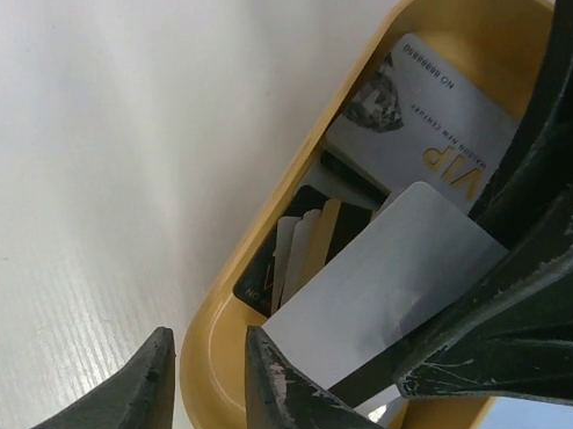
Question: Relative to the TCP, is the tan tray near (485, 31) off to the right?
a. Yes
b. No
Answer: a.

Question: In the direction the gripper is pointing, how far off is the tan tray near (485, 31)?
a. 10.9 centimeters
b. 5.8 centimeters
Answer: a.

